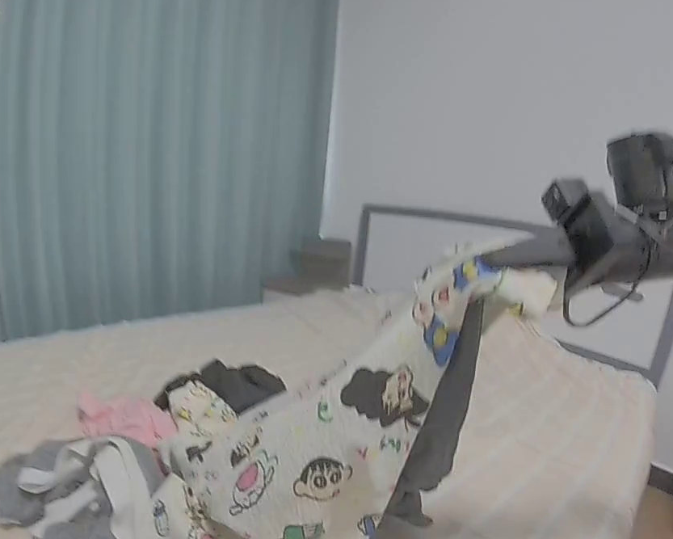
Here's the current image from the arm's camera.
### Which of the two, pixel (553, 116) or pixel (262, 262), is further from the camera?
pixel (262, 262)

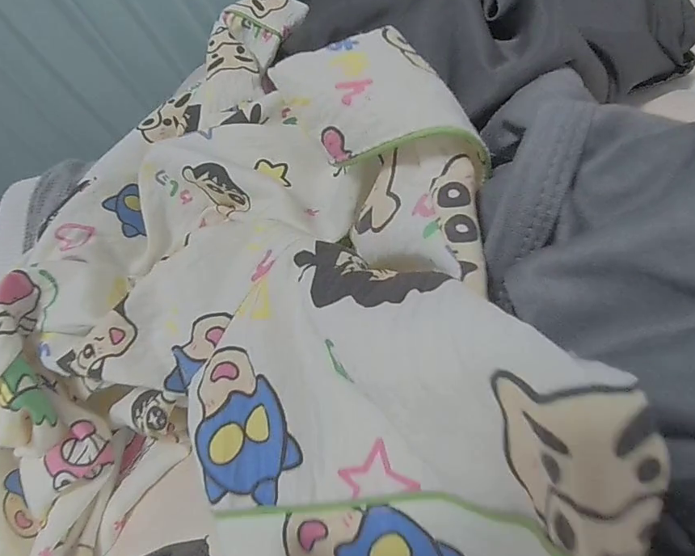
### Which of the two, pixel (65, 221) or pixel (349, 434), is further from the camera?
pixel (65, 221)

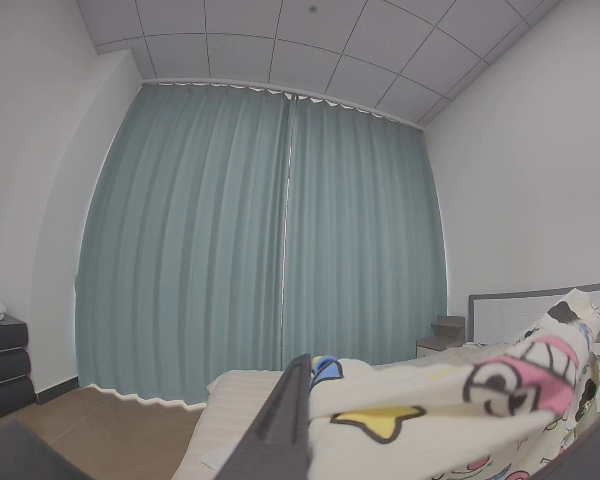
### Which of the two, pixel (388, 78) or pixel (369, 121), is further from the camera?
pixel (369, 121)

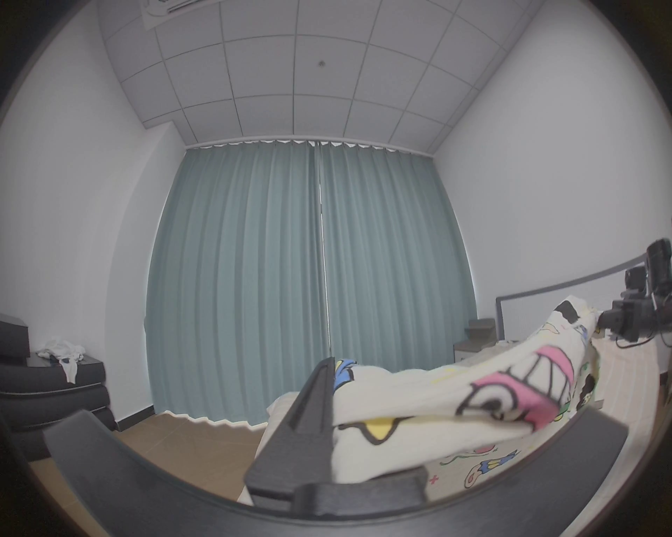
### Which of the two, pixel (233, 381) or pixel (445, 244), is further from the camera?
pixel (445, 244)

